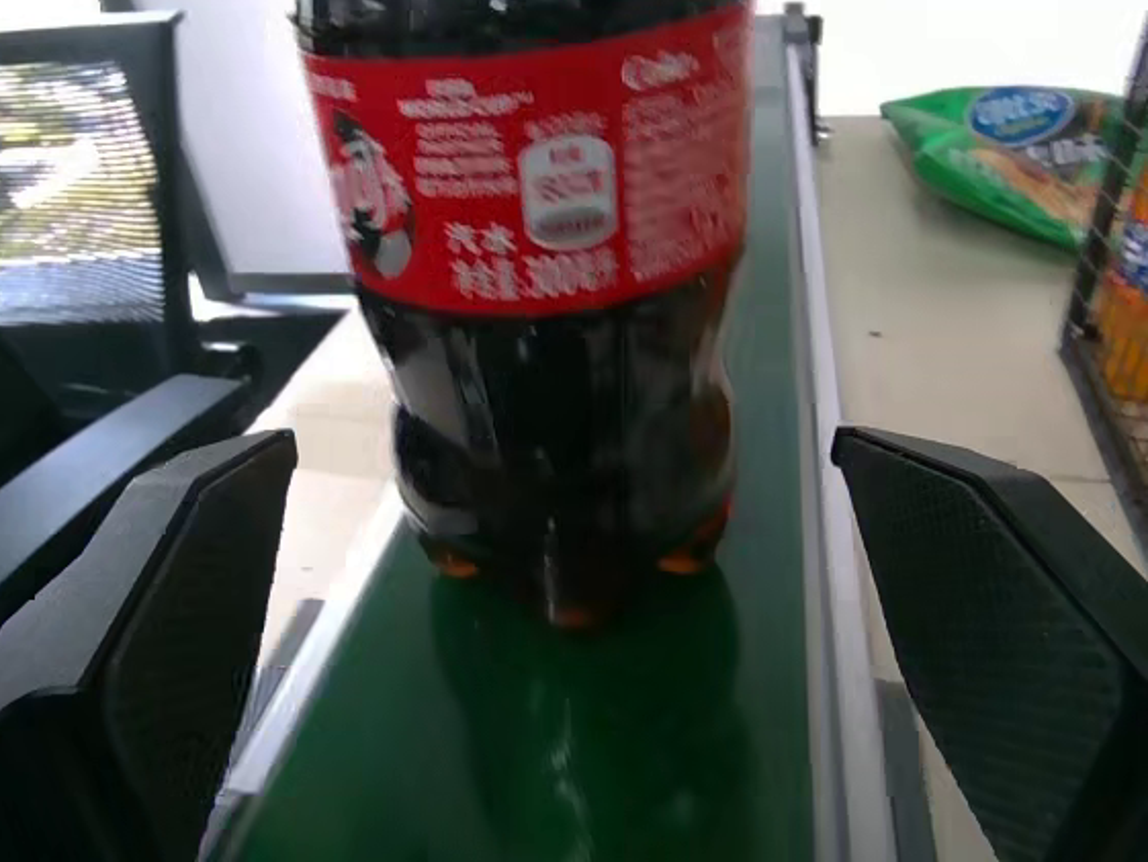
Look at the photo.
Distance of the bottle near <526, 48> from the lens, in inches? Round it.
3 inches
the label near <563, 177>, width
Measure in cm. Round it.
3 centimetres
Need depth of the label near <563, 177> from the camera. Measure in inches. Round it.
4 inches
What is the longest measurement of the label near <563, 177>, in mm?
57 millimetres
